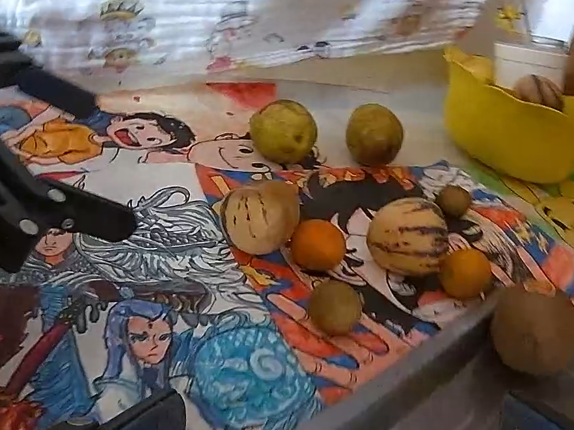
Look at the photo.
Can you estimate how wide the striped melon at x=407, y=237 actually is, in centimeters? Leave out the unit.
5.0
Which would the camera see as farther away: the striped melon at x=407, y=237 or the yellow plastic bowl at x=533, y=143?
yellow plastic bowl
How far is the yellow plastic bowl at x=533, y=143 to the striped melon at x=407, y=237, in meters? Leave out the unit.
0.252
